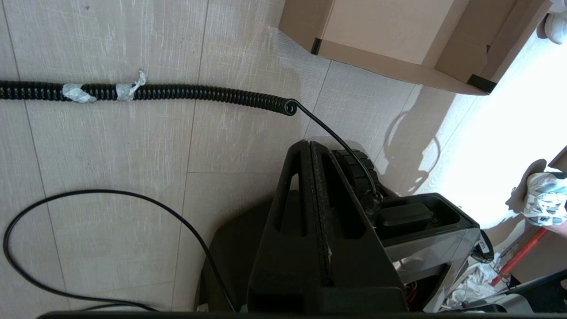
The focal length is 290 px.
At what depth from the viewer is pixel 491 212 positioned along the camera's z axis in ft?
3.29

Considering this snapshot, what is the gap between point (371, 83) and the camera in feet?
1.66

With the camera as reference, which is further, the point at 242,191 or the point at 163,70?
the point at 242,191

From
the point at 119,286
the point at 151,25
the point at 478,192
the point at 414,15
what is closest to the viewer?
the point at 151,25

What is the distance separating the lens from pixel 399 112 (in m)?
0.57

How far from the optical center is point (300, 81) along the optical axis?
0.46m

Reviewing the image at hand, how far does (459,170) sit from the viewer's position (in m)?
0.77

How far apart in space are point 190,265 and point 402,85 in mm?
568

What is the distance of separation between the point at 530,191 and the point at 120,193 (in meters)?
1.15

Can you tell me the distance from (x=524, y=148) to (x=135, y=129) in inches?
39.33

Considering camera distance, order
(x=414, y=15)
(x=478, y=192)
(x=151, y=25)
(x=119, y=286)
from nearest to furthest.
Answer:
(x=151, y=25)
(x=414, y=15)
(x=119, y=286)
(x=478, y=192)

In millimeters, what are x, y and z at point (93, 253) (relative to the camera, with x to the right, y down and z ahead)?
(-338, 165, 531)

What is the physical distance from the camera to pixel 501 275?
1318mm

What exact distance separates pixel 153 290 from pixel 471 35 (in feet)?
2.60

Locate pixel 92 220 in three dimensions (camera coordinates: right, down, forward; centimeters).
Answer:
(-31.3, 9.7, 48.8)

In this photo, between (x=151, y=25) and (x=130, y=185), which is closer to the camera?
(x=151, y=25)

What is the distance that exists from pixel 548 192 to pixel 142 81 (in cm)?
112.7

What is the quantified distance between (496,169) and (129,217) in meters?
0.96

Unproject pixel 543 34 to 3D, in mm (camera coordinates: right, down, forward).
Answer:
(535, -258, 581)

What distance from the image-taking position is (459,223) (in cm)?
40.9

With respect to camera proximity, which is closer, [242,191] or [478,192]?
[242,191]

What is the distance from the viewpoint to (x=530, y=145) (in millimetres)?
826

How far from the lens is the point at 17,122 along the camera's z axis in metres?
0.37
